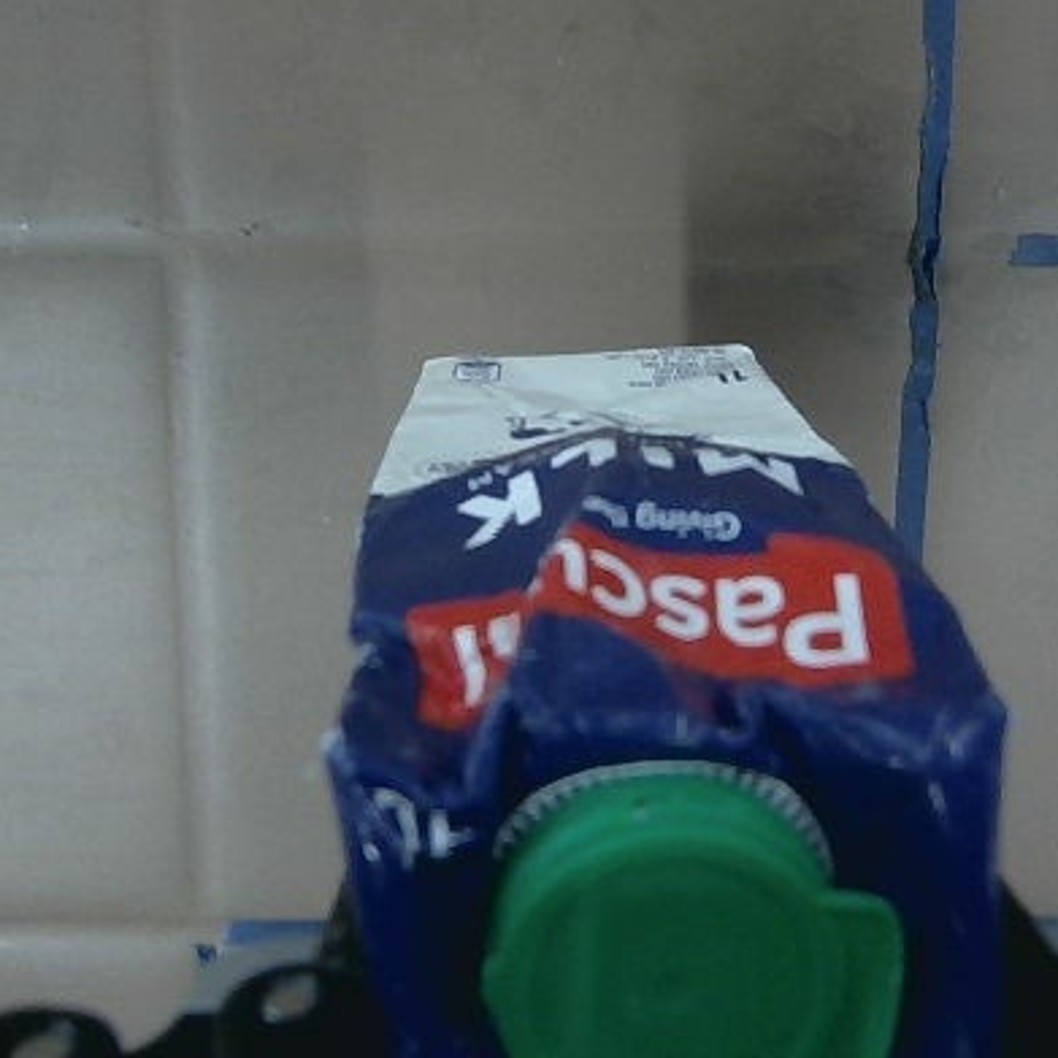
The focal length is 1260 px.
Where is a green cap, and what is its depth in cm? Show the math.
Location: (675, 921)
Opposite edges: (493, 910), (891, 910)
Size in pixels = 891 − 493 = 398 px
Physical size ≈ 3.5 cm
Depth = focal length × physical size / size in pixels = 1260 × 3.5 / 398 = 11.1 cm
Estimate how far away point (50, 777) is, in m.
0.422
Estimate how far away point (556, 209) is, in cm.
39.2
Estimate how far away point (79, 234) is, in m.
0.390
